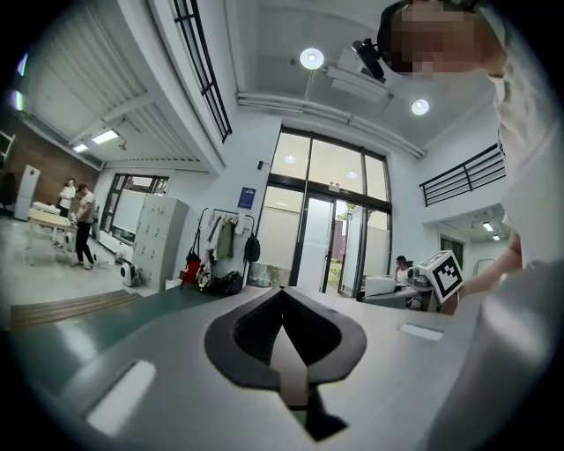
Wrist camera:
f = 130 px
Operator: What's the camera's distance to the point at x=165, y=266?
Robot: Somewhere near 200.3 centimeters.
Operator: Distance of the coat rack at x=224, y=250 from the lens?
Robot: About 203.1 centimeters from the camera.
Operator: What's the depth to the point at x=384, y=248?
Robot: 299.7 centimeters.
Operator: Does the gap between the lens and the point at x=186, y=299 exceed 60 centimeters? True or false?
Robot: True.
